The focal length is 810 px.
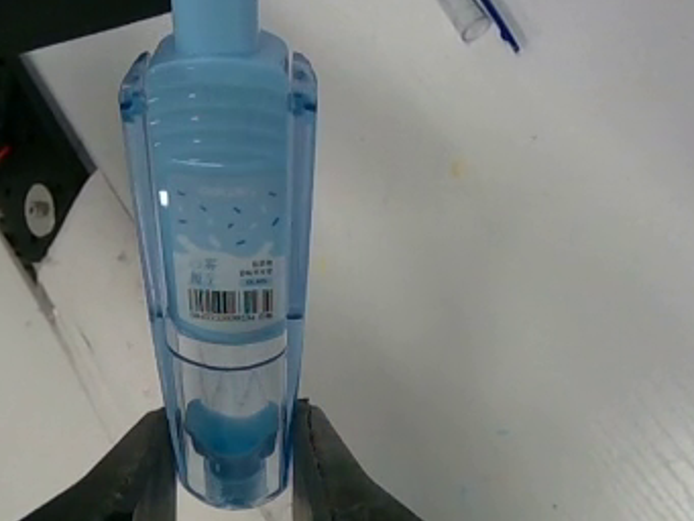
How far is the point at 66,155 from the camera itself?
0.423 meters

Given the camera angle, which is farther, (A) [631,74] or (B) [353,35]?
(B) [353,35]

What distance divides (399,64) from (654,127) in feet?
0.305

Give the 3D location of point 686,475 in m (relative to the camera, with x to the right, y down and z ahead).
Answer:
(0.098, 0.063, 0.239)

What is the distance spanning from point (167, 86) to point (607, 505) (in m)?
0.205

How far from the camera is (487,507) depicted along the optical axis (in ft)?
0.921

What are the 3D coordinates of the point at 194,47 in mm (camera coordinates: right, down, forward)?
(-21, -29, 110)

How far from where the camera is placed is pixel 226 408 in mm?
135

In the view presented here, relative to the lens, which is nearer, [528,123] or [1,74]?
[528,123]

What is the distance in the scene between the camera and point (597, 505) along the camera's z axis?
10.07 inches

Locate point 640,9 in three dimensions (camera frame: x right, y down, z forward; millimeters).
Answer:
(83, -71, 243)

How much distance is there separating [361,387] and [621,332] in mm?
104

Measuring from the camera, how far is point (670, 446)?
0.793ft

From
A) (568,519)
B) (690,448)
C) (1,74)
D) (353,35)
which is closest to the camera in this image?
(690,448)

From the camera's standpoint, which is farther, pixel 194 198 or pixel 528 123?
pixel 528 123

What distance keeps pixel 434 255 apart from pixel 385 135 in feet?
0.158

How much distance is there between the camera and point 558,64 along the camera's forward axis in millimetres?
259

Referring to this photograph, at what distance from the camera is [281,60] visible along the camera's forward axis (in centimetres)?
11.3

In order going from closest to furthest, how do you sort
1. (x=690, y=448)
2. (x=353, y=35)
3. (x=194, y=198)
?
(x=194, y=198)
(x=690, y=448)
(x=353, y=35)

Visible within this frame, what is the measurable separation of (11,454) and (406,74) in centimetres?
37.0

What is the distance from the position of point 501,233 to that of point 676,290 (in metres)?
0.058

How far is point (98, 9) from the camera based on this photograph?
14.3 centimetres

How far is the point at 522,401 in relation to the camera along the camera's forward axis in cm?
27.1
